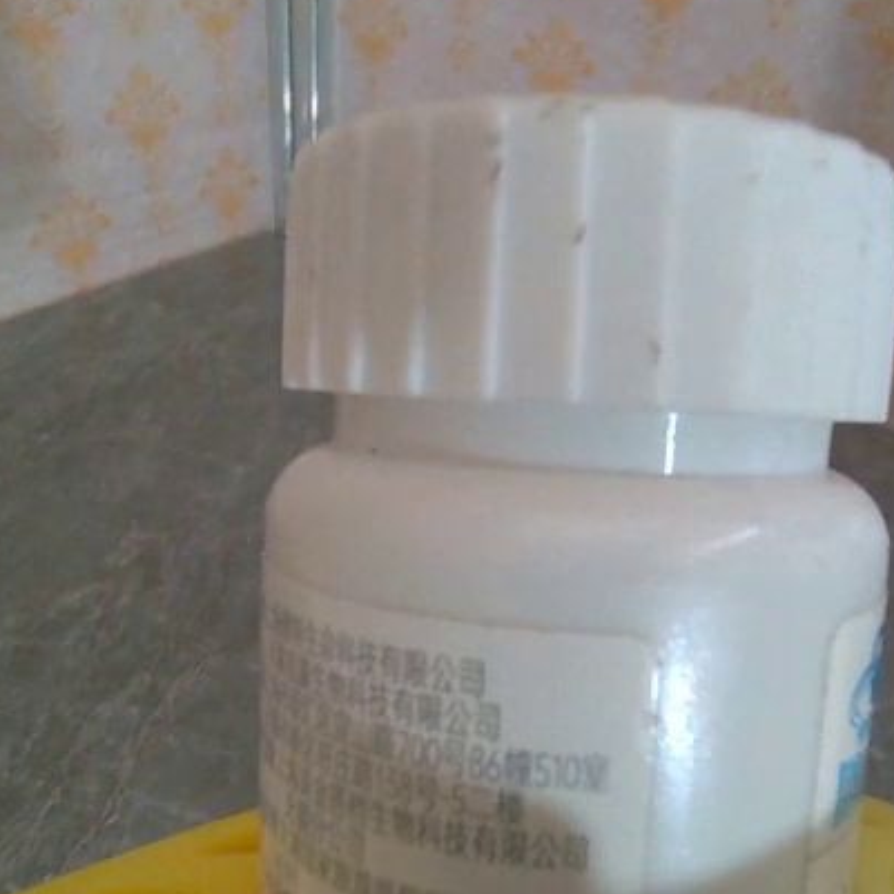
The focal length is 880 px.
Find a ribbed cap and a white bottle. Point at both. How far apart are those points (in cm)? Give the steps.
Ribbed cap: at (587, 250), depth: about 4.8 cm
White bottle: at (578, 585), depth: about 4.9 cm
Gap across the image: about 1.8 cm
Depth gap = 4.9 - 4.8 = 0.1 cm
Distance = sqrt(gap across the image^2 + depth gap^2) = sqrt(1.8^2 + 0.1^2) = 1.8 cm
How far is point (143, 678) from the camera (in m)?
0.31
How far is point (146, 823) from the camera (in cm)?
26.3
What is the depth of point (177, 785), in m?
0.28
